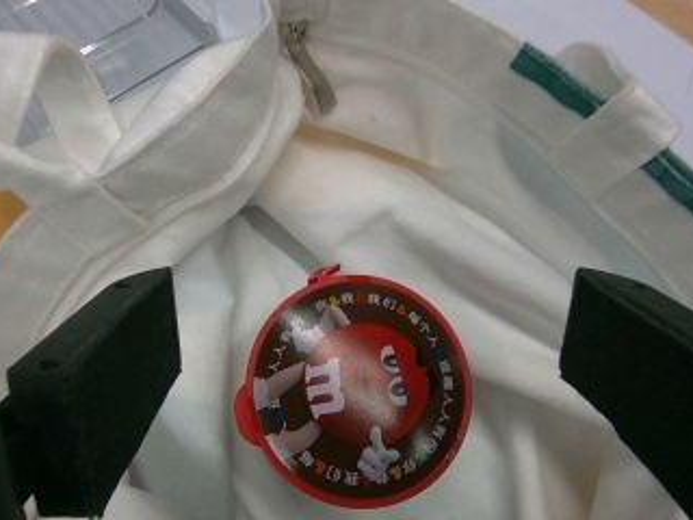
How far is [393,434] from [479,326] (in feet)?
0.23

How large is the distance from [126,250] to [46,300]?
3.1 cm

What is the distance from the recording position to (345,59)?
180mm

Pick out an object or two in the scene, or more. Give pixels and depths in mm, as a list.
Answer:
- red-lidded candy tub (356, 388): 128 mm
- white tote bag (479, 217): 200 mm

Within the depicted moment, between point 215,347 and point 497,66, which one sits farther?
point 215,347

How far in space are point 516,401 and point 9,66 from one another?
0.22 meters

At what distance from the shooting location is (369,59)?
17.9 cm

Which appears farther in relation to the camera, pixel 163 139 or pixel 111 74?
pixel 111 74

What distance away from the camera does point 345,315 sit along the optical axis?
13.7 centimetres

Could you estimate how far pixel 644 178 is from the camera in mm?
158

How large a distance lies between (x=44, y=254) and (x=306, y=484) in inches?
4.40

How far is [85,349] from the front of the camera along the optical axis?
0.06 metres

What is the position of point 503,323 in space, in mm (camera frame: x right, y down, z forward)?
(59, 24, 181)

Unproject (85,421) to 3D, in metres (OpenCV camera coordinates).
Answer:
(-0.036, 0.022, 0.063)

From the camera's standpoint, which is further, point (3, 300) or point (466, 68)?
point (466, 68)

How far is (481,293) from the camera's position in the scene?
180 millimetres

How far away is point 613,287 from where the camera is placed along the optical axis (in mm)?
86

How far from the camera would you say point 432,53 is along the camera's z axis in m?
0.17
